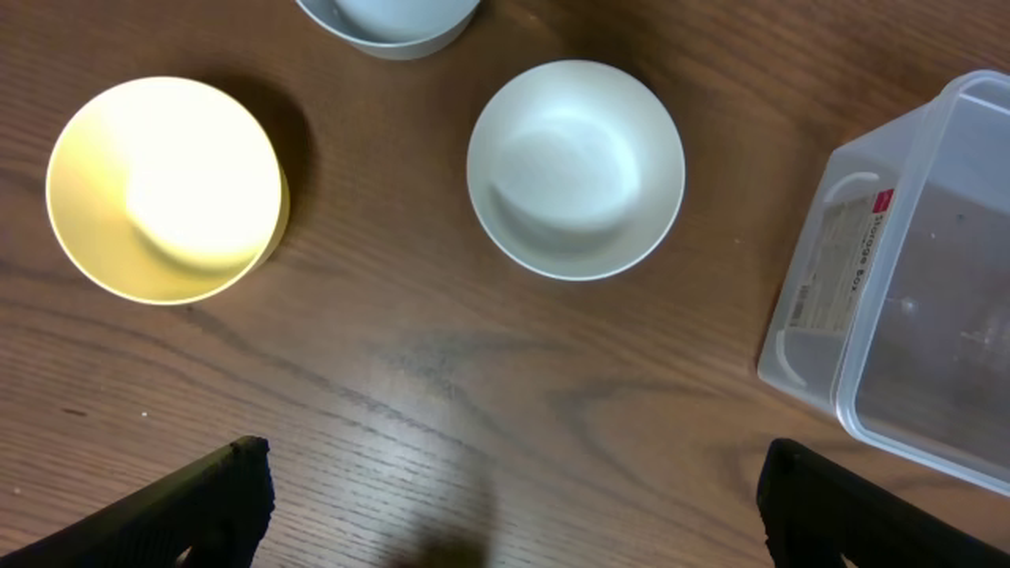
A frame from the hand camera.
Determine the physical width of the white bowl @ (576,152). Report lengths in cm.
12.1 cm

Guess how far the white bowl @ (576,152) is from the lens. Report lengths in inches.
12.6 in

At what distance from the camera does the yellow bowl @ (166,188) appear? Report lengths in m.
0.306 m

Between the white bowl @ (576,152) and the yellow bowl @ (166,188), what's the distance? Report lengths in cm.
25.1 cm

